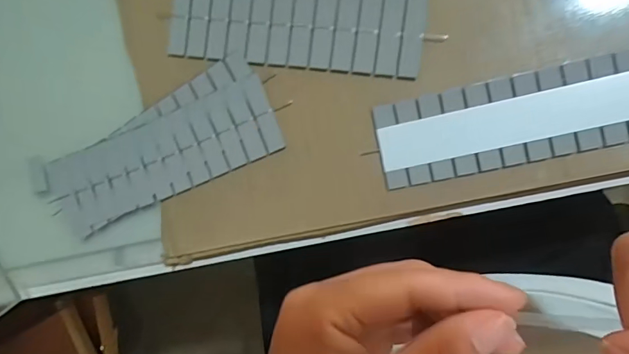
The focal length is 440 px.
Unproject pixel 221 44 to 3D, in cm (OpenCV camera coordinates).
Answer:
(-4.7, -6.7, 22.6)

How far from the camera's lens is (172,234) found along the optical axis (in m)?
0.236

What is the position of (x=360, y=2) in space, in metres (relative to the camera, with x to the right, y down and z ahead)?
(0.022, -0.083, 0.208)

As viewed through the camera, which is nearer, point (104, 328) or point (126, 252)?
point (126, 252)

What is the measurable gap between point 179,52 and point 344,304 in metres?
0.155

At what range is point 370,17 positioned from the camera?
0.680 ft

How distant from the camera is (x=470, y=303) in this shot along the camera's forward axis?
0.151m

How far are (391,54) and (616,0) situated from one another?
10.5 centimetres

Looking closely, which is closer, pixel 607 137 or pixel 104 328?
pixel 607 137

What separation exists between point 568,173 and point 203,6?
0.636 ft

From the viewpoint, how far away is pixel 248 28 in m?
0.223

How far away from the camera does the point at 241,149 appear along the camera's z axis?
22.3 centimetres

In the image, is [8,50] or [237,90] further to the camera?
[8,50]

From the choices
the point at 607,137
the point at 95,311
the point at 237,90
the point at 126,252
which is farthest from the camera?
the point at 95,311

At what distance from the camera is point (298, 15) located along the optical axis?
0.708ft

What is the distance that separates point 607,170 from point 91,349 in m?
1.020

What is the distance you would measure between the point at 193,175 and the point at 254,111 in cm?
4.6

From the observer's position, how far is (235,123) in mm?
223

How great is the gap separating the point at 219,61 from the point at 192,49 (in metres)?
0.016

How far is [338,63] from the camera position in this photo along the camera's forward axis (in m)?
0.211

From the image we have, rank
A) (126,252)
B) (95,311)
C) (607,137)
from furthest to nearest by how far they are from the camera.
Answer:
(95,311), (126,252), (607,137)

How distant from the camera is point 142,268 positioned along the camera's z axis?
249 millimetres

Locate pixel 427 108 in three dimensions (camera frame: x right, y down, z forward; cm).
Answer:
(5.3, -3.2, 20.2)
